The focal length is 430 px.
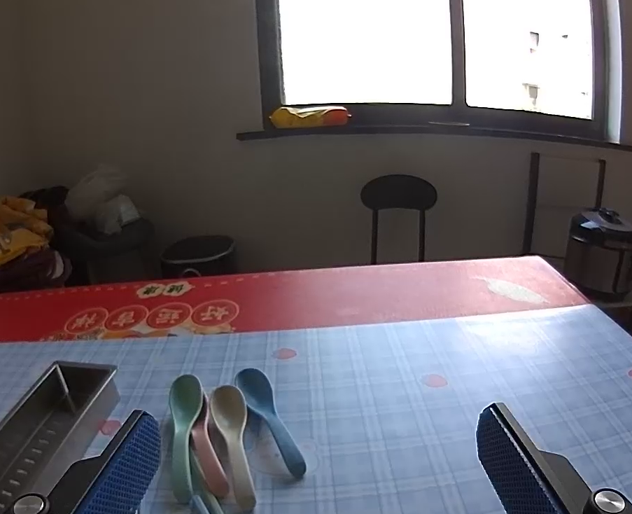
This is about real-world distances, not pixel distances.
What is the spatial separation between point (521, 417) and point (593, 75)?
1718mm

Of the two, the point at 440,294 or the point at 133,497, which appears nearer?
the point at 133,497

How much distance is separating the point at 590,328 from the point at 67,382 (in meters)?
0.691

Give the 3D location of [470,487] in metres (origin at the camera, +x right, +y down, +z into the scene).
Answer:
(0.129, 0.186, 0.303)

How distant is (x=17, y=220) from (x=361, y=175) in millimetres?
1074

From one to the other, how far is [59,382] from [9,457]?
0.397 feet

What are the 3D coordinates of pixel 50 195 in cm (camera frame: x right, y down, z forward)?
(-83.4, -21.3, 117.3)

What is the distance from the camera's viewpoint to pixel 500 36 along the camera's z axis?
1410mm

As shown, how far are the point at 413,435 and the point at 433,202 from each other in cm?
107.3

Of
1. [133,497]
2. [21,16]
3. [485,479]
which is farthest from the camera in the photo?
[21,16]

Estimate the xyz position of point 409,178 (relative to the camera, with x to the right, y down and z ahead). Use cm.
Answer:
(29.6, -25.5, 135.0)

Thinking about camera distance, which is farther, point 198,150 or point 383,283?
point 198,150

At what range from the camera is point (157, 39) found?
48.69 inches

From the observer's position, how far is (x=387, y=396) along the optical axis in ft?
1.401

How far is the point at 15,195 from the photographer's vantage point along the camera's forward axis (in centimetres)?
118.3

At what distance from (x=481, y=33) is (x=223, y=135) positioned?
103.1 centimetres

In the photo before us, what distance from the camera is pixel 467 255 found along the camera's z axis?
1.538 m

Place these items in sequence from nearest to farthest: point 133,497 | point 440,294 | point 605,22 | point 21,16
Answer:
point 133,497 < point 440,294 < point 21,16 < point 605,22

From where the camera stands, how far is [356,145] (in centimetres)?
138.9

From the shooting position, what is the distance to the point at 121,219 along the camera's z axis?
118.1cm

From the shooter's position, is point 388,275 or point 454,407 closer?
point 454,407

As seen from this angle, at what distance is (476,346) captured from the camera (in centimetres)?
50.2

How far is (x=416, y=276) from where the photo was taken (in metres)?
0.711
